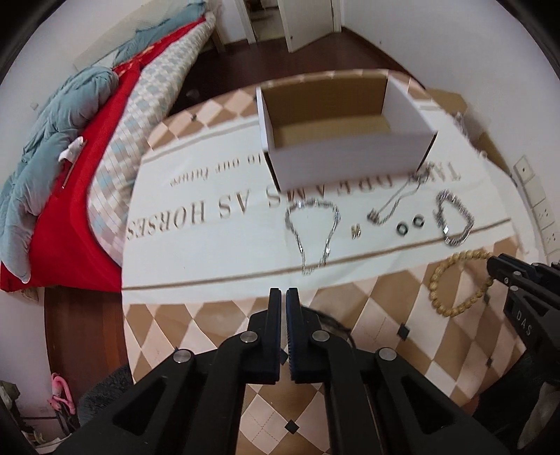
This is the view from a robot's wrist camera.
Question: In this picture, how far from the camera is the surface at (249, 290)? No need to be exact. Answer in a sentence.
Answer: From the viewpoint of this photo, the surface at (249, 290) is 21 centimetres away.

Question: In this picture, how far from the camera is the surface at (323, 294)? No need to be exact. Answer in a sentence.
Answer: From the viewpoint of this photo, the surface at (323, 294) is 20 centimetres away.

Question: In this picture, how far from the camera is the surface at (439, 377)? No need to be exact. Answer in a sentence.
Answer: From the viewpoint of this photo, the surface at (439, 377) is 14 centimetres away.

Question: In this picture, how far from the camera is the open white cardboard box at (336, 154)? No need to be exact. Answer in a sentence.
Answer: From the viewpoint of this photo, the open white cardboard box at (336, 154) is 19 centimetres away.

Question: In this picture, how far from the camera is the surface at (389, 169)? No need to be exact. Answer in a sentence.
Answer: From the viewpoint of this photo, the surface at (389, 169) is 22 centimetres away.

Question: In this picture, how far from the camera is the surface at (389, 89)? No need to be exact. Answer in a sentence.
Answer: From the viewpoint of this photo, the surface at (389, 89) is 21 centimetres away.

